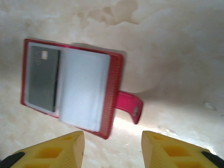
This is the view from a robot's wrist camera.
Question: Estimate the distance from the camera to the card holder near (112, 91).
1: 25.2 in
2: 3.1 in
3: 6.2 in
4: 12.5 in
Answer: 3

